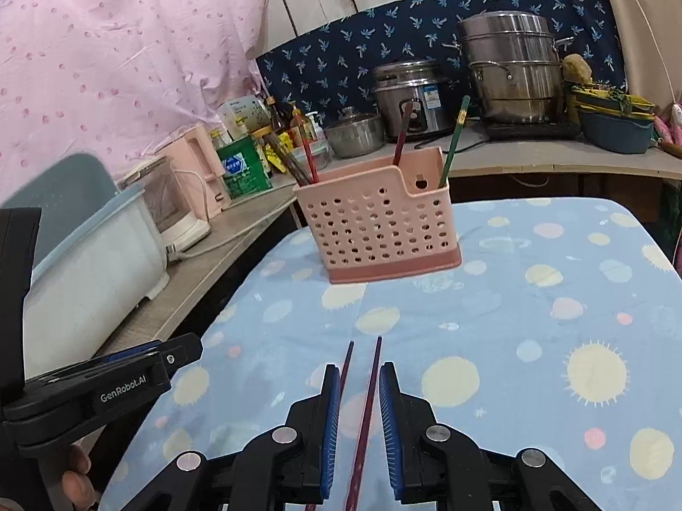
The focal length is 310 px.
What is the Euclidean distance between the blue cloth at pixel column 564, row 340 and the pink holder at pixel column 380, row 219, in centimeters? ~24.6 centimeters
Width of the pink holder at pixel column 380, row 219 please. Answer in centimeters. ~17.9 centimeters
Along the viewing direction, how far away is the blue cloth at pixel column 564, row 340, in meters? ~0.249 meters
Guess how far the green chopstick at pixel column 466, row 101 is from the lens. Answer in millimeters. ~311 millimeters
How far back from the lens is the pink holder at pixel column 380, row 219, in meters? ~0.366 meters
